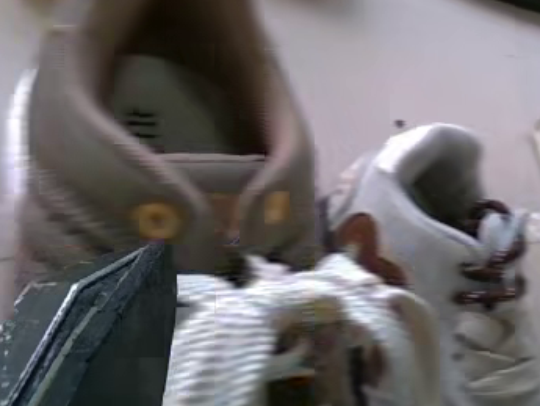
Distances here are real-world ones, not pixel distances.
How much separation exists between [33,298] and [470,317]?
198mm

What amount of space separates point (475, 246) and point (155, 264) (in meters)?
0.178

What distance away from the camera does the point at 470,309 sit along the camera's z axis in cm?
23.9

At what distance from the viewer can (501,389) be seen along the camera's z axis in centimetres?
23.0

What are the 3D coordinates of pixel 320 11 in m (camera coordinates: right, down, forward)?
(0.033, -0.124, 0.405)

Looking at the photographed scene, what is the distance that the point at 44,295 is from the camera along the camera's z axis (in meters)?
0.076

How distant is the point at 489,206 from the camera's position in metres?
0.259

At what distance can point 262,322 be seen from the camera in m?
0.125

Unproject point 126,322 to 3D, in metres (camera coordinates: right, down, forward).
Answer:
(-0.017, 0.015, 0.077)

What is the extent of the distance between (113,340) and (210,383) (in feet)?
0.152

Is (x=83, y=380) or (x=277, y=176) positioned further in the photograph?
(x=277, y=176)

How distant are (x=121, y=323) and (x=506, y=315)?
20.1 centimetres

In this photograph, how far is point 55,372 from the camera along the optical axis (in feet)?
0.216

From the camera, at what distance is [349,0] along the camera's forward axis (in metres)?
0.428

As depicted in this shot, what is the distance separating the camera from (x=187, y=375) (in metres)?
0.114

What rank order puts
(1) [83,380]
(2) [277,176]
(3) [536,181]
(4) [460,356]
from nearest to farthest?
(1) [83,380] → (2) [277,176] → (4) [460,356] → (3) [536,181]

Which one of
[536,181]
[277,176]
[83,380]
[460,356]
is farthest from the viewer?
[536,181]

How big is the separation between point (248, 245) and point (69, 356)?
96 millimetres

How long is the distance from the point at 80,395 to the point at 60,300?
1.5cm

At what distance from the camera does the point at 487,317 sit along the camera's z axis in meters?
0.238

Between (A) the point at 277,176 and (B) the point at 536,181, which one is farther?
(B) the point at 536,181

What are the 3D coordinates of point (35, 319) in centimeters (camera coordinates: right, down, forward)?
(-2.7, 1.3, 7.2)
